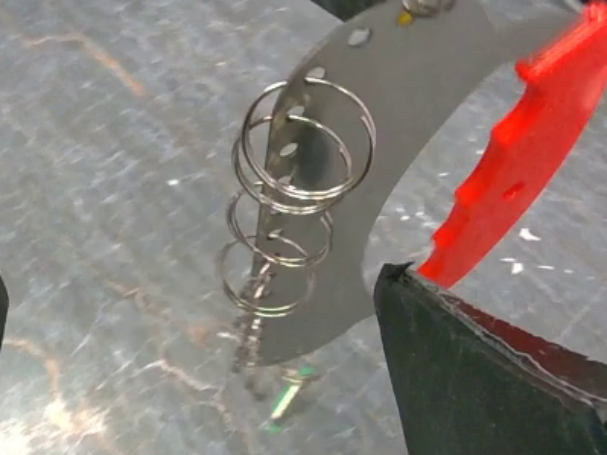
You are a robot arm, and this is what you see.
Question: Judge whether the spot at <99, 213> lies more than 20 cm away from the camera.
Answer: yes

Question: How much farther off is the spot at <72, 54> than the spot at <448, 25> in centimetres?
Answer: The extra depth of the spot at <72, 54> over the spot at <448, 25> is 35.9 cm.

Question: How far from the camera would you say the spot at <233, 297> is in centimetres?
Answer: The distance between the camera and the spot at <233, 297> comes out to 39.9 cm.

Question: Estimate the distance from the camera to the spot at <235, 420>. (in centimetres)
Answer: Along the camera's viewing axis, the spot at <235, 420> is 36.7 cm out.

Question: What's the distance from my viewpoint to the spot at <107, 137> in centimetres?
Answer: Looking through the camera, the spot at <107, 137> is about 44.4 cm away.

